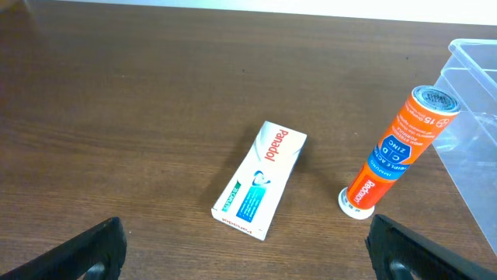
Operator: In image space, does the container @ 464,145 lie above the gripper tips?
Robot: yes
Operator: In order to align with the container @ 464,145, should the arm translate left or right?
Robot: right
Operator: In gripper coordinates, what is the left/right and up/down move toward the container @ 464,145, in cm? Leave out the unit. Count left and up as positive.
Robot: -22.7, -4.8
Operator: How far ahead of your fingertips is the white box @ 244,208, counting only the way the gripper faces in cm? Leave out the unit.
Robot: 9.8
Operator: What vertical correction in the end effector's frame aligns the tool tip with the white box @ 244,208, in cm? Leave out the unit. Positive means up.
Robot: -7.6
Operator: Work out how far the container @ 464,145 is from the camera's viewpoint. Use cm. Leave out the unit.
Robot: 26.2
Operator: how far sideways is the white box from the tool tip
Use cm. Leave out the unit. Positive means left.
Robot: +0.4
